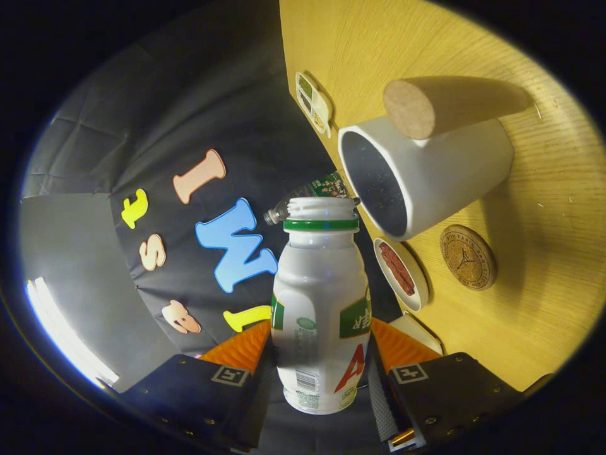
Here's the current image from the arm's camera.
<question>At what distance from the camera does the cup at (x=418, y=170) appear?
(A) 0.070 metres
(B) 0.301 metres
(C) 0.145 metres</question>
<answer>A</answer>
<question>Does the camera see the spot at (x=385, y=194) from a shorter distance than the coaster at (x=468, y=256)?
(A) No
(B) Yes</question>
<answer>B</answer>
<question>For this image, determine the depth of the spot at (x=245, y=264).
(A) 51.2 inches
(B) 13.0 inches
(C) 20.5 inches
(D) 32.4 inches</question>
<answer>D</answer>
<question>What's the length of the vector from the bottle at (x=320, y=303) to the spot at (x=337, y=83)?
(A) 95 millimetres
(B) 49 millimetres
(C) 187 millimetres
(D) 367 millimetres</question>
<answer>D</answer>
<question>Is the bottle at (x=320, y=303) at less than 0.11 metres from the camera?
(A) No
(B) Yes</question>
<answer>B</answer>
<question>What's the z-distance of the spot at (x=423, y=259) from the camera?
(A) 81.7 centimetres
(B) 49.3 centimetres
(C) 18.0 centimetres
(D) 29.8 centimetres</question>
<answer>D</answer>
